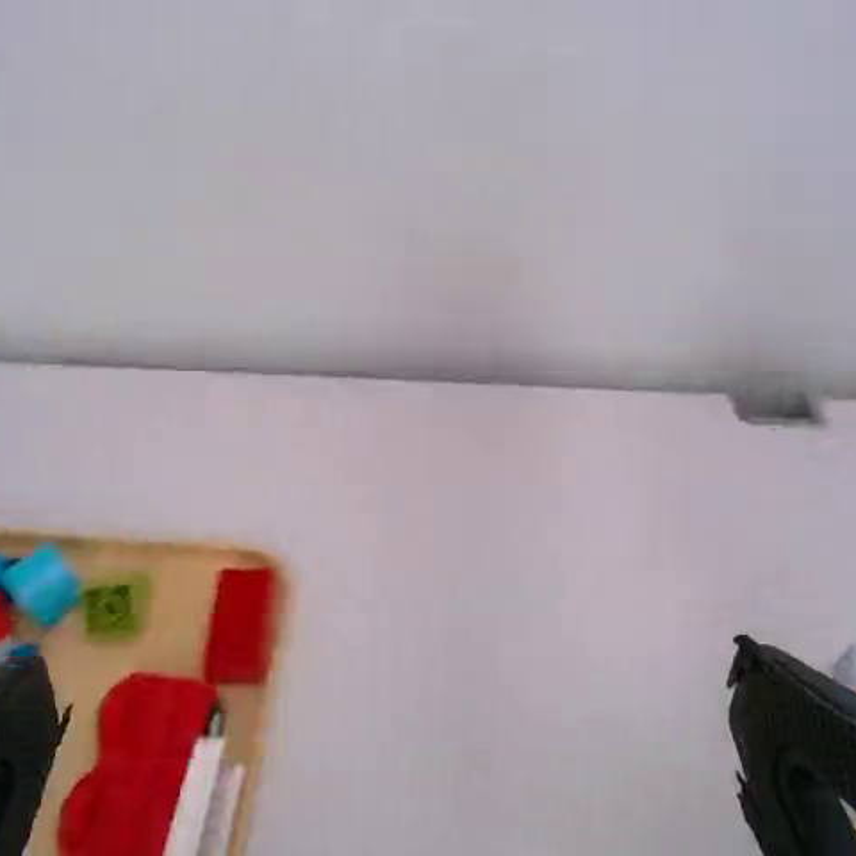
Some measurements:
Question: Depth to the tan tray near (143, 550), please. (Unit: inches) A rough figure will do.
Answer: 18 inches

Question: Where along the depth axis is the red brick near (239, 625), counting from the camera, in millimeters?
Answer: 398 millimeters

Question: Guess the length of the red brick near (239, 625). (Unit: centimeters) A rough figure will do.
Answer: 7 centimeters

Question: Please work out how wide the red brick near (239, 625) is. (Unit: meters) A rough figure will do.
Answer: 0.04 meters

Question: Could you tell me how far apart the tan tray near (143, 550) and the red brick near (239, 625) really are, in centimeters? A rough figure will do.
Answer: 10 centimeters

